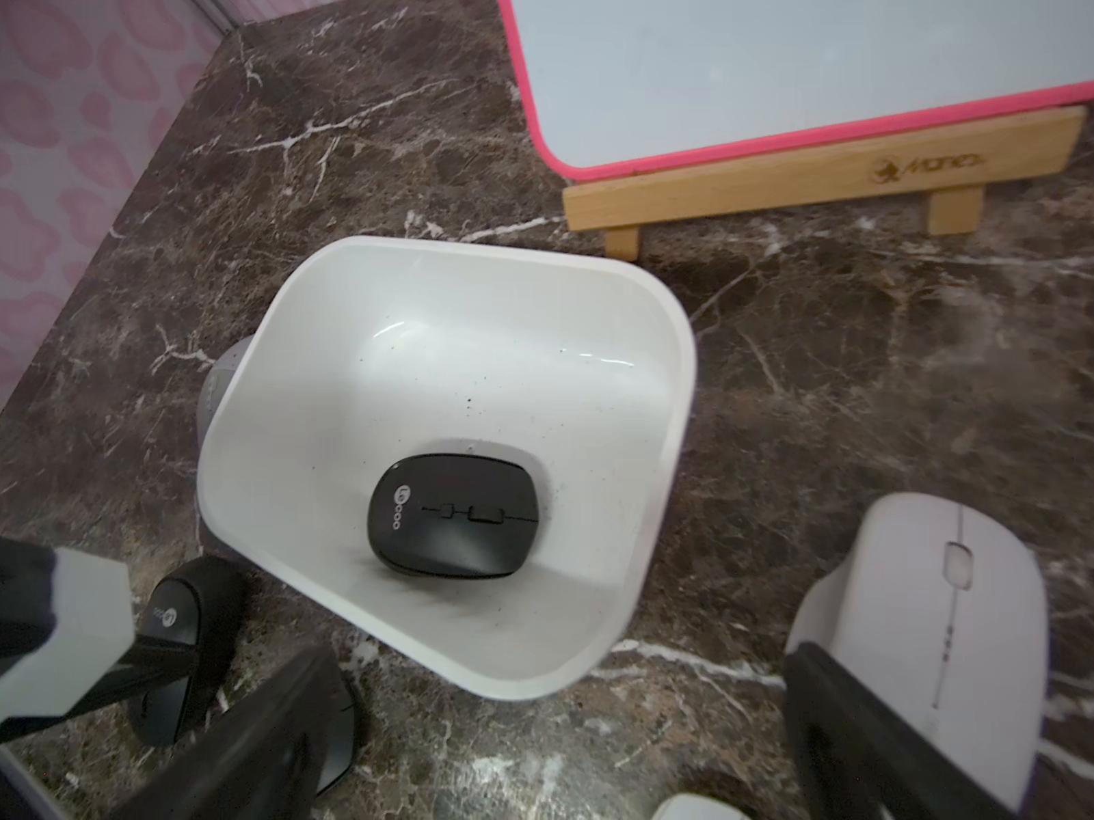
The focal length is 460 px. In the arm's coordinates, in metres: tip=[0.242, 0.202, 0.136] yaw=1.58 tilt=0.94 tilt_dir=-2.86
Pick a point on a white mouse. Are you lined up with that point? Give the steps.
White mouse: pixel (928, 610)
Going straight down, the gripper lands at: (654, 654)
Gap right in the image: about 0.097 m
Gap up in the image: about 0.015 m
Image right, in the arm's axes = (cos(yaw), sin(yaw)) = (cos(1.58), sin(1.58)) = (-0.009, 1.000)
Image up, in the arm's axes = (-sin(yaw), cos(yaw)) = (-1.000, -0.009)
Move = gap right * image right + gap up * image up = 0.097 * (-0.009, 1.000) + 0.015 * (-1.000, -0.009) = (-0.016, 0.097) m
New position = tip + move = (0.242, 0.202) + (-0.016, 0.097) = (0.226, 0.299) m
Distance to move = sqrt((-0.016)^2 + 0.097^2) = 0.098 m
Lined up (within 0.02 m)? 0.098 >= 0.02, so no
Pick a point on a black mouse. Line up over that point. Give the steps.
Black mouse: pixel (455, 508)
Going straight down, the gripper lands at: (654, 654)
Gap right in the image: about -0.088 m
Gap up in the image: about 0.060 m
Image right, in the arm's axes = (cos(yaw), sin(yaw)) = (cos(1.58), sin(1.58)) = (-0.009, 1.000)
Image up, in the arm's axes = (-sin(yaw), cos(yaw)) = (-1.000, -0.009)
Move = gap right * image right + gap up * image up = -0.088 * (-0.009, 1.000) + 0.060 * (-1.000, -0.009) = (-0.059, -0.089) m
New position = tip + move = (0.242, 0.202) + (-0.059, -0.089) = (0.183, 0.113) m
Distance to move = sqrt((-0.059)^2 + (-0.089)^2) = 0.107 m
Lined up before moving (within 0.02 m)? 0.107 >= 0.02, so no
